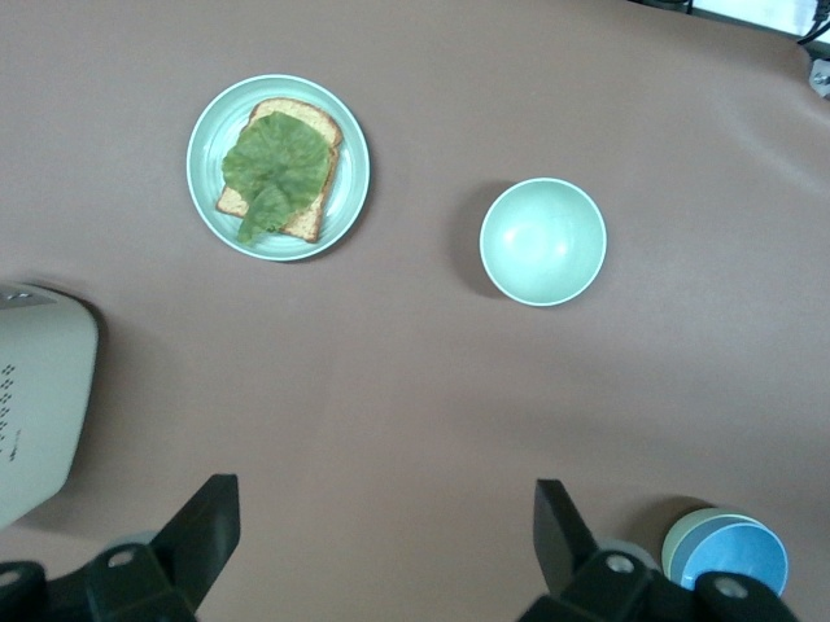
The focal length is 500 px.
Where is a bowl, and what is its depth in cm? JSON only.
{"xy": [542, 240], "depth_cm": 57.8}
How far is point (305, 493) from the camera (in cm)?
61.4
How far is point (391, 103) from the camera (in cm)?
56.8
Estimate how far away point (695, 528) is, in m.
0.57
